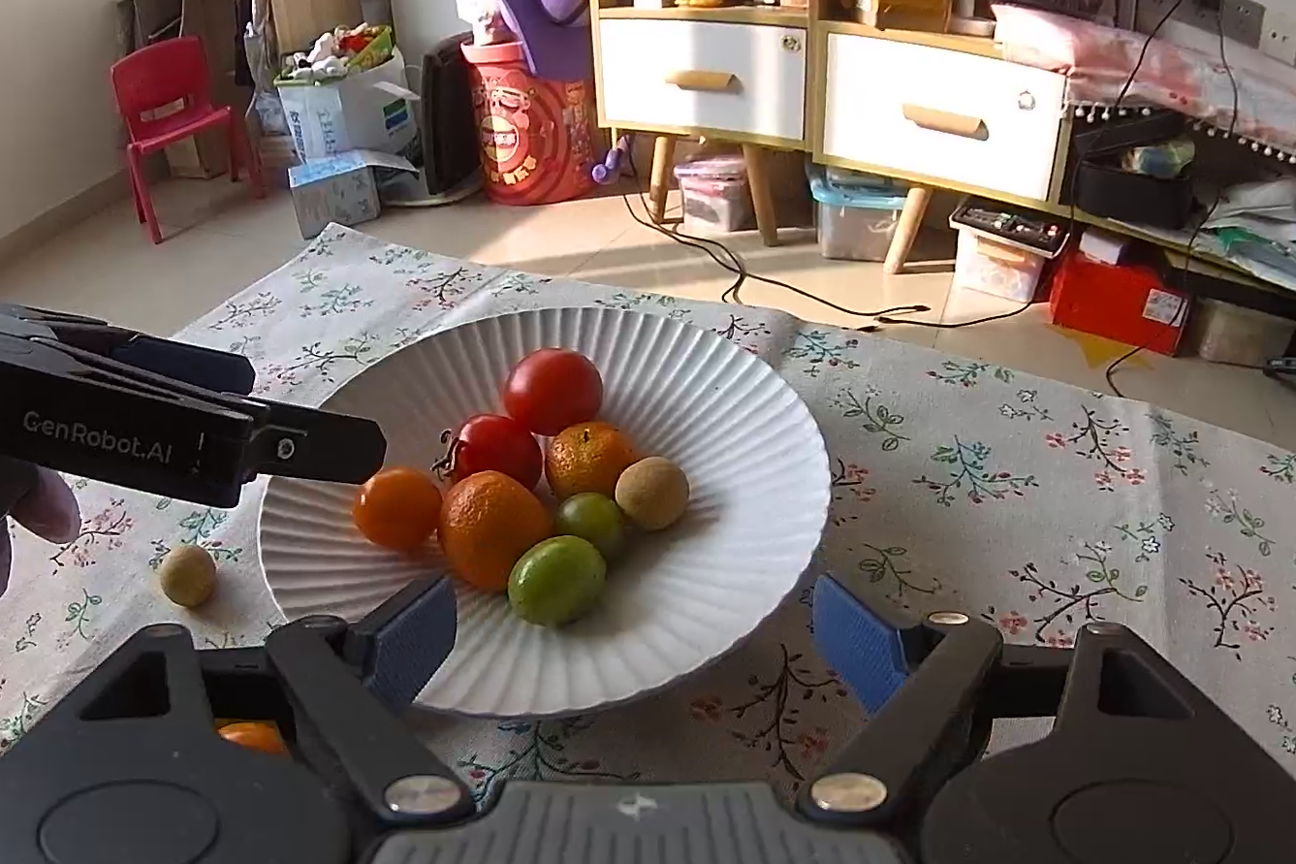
Question: Of the tan longan or the orange tomato seen at (398,505), which one would someone be wrong to call the one on the left in this photo?
Options: the orange tomato | the tan longan
Answer: the tan longan

Question: Which side edge of the image does the tan longan fail to be nearer to than the orange tomato seen at (398,505), right or left?
Options: left | right
Answer: left

